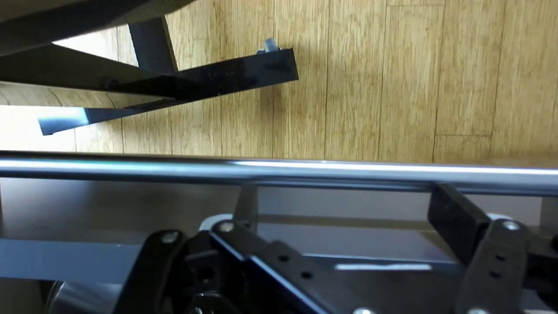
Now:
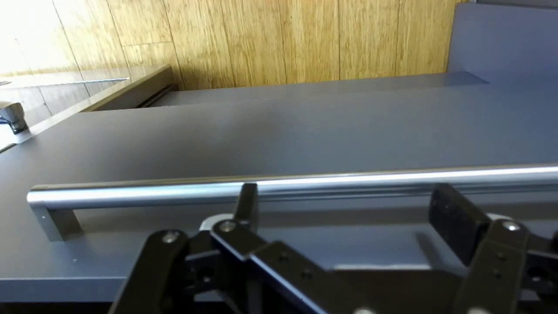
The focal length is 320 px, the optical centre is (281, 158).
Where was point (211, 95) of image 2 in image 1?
hidden
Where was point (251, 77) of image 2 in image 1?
hidden
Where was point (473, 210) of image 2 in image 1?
on the gripper
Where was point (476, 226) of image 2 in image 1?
on the gripper
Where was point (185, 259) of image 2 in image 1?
on the gripper
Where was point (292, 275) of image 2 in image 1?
on the gripper
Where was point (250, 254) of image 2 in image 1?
on the gripper
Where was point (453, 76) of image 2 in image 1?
hidden
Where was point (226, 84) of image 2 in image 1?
hidden
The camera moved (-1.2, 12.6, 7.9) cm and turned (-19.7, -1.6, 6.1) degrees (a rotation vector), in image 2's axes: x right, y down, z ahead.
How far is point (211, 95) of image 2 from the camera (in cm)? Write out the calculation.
In image 1: hidden, so can't triangulate
Depth ≈ 72.1 cm
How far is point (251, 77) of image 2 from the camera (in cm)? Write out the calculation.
In image 1: hidden, so can't triangulate
Depth ≈ 83.6 cm
